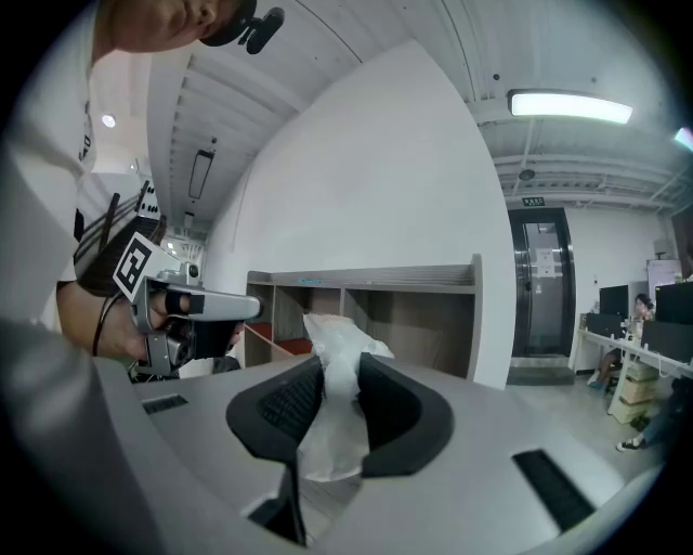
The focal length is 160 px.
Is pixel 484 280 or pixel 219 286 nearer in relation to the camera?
pixel 484 280

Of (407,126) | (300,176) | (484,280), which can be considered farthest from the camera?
(300,176)

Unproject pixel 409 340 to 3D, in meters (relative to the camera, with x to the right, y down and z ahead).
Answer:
(0.154, 0.169, 0.383)

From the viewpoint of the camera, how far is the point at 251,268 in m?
1.055

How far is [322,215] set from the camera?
0.649 meters

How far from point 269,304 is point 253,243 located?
560mm

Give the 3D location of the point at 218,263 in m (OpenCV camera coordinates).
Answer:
(-1.862, -0.140, 1.979)

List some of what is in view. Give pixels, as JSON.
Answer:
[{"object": "crumpled pack", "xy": [335, 338]}]

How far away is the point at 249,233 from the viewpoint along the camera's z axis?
1.197 metres

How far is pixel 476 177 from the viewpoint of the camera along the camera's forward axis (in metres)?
0.318

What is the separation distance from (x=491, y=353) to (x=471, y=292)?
0.650 feet

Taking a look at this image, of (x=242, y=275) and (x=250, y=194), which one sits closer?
(x=242, y=275)

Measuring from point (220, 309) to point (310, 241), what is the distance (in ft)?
1.837

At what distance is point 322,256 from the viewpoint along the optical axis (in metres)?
0.616

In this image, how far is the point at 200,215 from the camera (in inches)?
121.18

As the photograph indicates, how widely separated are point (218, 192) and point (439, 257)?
3578 millimetres

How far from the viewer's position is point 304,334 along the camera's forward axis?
0.615m

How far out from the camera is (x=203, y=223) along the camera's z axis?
11.645ft
